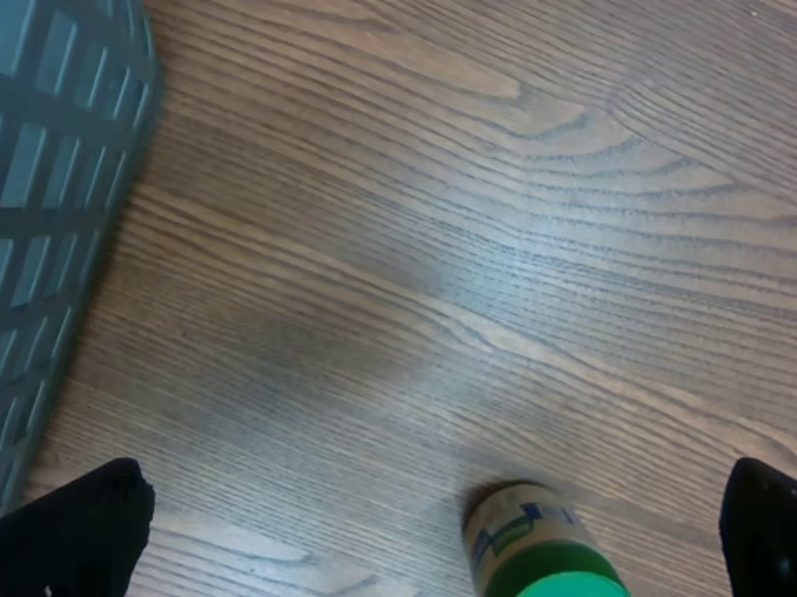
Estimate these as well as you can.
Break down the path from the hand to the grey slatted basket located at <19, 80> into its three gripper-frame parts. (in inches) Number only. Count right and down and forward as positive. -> [-4.2, -2.4, 3.4]
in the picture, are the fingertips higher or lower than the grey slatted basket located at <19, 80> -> lower
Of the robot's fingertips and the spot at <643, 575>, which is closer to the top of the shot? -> the robot's fingertips
